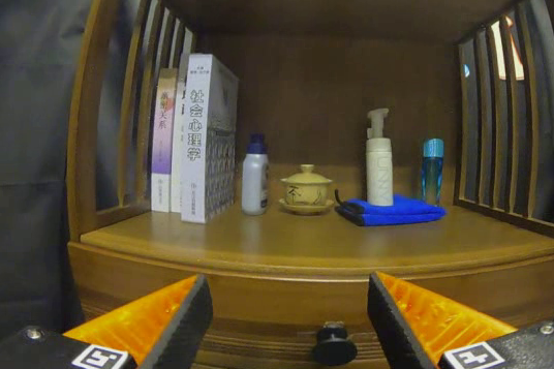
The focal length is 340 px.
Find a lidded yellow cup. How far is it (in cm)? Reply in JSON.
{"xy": [306, 189], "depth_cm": 50.0}
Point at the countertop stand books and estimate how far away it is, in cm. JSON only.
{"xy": [197, 137], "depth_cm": 42.3}
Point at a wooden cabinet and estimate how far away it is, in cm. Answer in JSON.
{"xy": [319, 245], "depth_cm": 35.3}
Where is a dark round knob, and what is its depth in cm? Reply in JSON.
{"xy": [333, 346], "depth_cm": 23.1}
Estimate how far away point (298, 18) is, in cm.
55.2
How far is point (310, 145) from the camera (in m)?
0.633
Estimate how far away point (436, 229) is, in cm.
40.2
